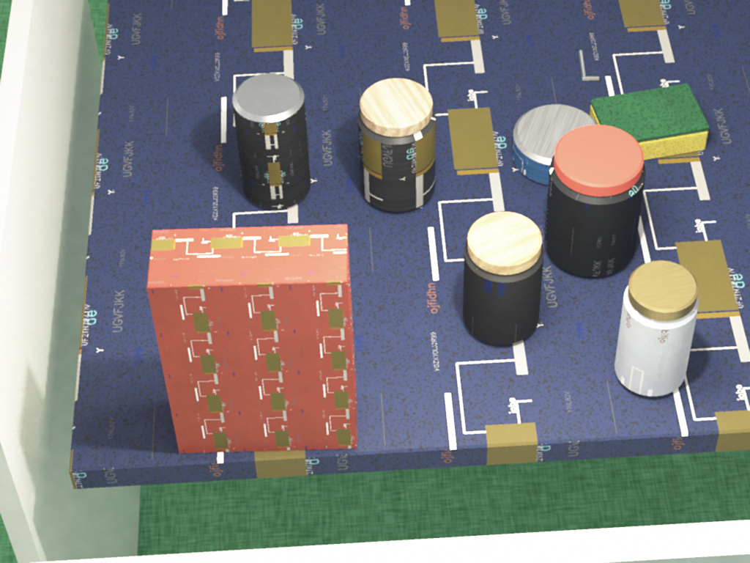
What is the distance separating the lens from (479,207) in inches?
62.42

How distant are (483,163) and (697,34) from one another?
298 millimetres

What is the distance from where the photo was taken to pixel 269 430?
4.534ft

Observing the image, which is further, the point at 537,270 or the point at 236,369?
the point at 537,270

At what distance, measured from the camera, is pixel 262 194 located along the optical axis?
1.572 m

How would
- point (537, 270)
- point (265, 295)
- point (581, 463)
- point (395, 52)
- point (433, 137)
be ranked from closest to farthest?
point (265, 295), point (537, 270), point (433, 137), point (395, 52), point (581, 463)

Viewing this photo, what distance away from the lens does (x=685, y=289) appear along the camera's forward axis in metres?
1.358

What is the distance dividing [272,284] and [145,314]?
0.297 meters

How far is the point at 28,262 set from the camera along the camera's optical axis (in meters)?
1.504

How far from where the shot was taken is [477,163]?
1.624 meters

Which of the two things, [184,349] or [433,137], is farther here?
[433,137]

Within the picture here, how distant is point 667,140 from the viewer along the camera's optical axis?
1605 mm

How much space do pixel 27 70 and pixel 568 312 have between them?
0.552 m

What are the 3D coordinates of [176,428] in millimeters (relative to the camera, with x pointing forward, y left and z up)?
(1378, 165, -122)

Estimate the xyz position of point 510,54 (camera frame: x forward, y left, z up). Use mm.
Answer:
(1728, -142, 236)

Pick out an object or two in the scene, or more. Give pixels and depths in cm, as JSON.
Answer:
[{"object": "sponge", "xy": [656, 119], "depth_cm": 161.2}]

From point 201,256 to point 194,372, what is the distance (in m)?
0.111

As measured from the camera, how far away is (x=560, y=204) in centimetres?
146.8
